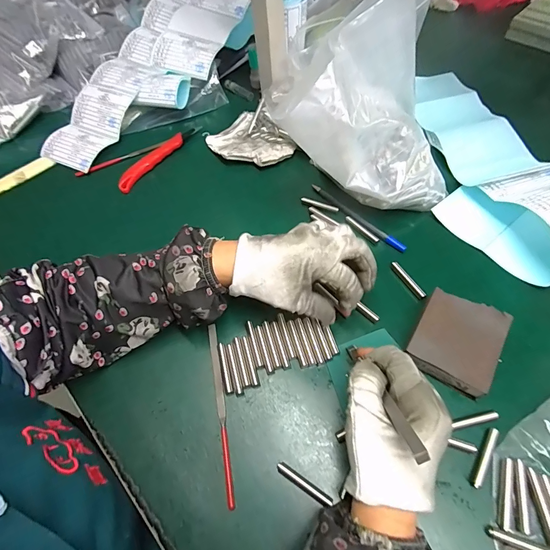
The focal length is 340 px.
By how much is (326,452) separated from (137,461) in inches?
6.19

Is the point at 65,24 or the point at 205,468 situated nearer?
the point at 205,468

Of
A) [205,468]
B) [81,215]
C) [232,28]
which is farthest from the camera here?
[232,28]

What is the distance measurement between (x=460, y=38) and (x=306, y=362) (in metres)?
0.732

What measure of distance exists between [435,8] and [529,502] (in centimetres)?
83.3

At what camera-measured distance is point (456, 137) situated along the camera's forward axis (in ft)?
1.504

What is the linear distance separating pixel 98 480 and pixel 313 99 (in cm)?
33.3

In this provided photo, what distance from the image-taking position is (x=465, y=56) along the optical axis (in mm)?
659

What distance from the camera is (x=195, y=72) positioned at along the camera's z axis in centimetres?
52.9

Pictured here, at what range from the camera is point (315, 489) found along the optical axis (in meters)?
0.265

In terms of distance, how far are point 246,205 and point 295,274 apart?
0.243 m

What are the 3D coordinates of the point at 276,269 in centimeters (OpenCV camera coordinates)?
(0.1, -0.4, 28.2)

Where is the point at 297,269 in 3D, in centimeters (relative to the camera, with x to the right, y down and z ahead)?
(1.8, -0.5, 28.1)

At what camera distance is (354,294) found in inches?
11.68

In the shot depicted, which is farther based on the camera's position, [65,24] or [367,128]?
[65,24]

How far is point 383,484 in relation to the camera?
214mm

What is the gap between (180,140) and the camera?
49.7 centimetres

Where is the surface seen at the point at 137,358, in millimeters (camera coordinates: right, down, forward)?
(-134, 82, 334)

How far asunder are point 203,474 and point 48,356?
0.519 ft

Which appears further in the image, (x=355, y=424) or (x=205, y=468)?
(x=205, y=468)

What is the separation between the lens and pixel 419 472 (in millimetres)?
218

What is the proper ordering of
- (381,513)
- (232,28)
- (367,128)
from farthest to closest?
(232,28) → (367,128) → (381,513)

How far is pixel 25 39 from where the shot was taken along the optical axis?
548 millimetres
